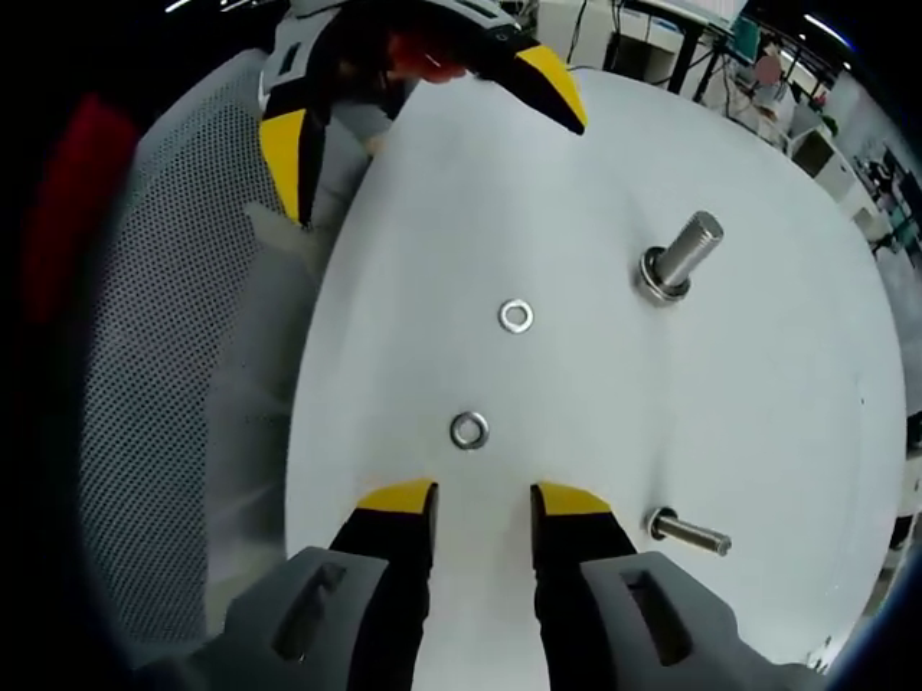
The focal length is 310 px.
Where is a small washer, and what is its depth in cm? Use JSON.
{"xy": [510, 305], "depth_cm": 16.5}
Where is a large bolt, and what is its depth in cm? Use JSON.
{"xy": [664, 277], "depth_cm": 14.4}
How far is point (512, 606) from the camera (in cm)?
11.8
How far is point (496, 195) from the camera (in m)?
0.19
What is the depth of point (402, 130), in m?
0.23
